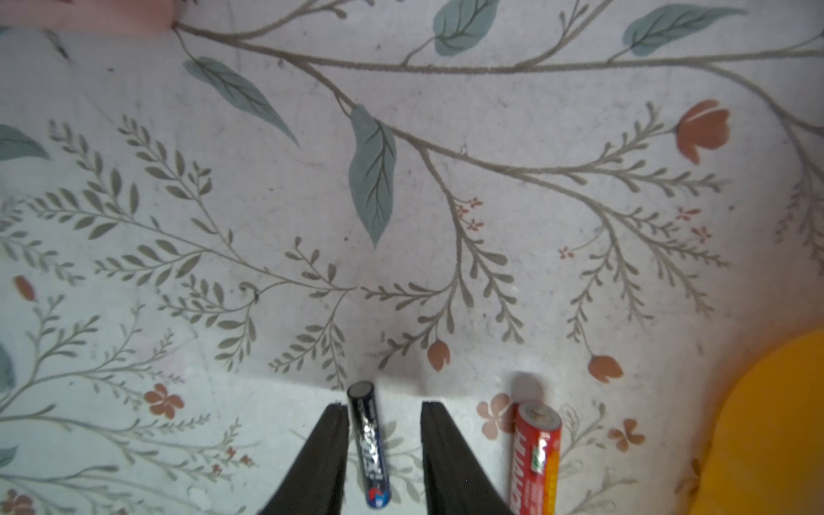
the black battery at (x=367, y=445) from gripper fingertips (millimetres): 21
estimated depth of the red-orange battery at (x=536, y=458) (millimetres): 95
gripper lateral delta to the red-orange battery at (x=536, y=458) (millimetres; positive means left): -47
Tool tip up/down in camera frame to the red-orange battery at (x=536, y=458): down
